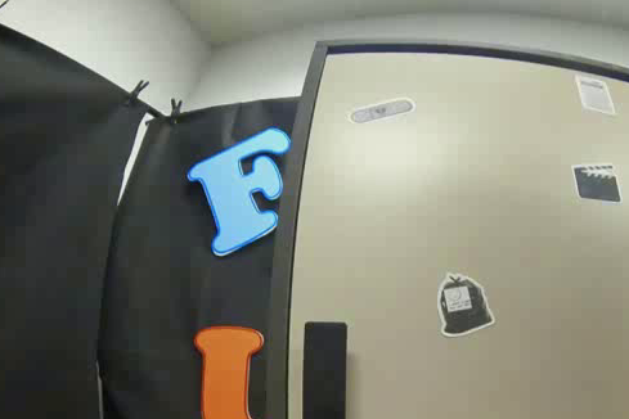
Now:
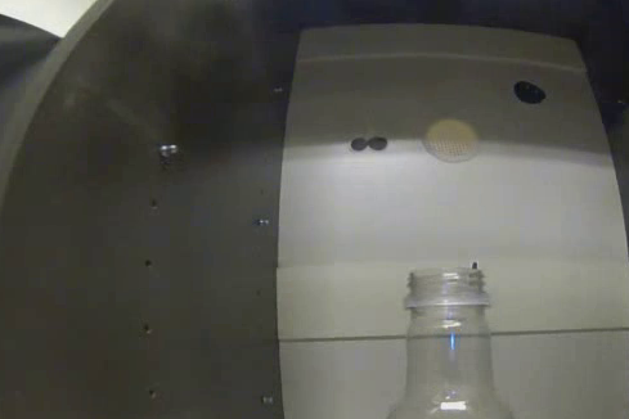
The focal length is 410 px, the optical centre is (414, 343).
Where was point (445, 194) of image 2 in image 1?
hidden
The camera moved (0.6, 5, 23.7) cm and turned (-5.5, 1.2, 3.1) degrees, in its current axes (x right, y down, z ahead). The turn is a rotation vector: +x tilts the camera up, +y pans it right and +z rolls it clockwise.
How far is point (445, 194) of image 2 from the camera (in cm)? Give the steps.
Same point in image 1: hidden, so can't triangulate
Depth ~ 36.0 cm
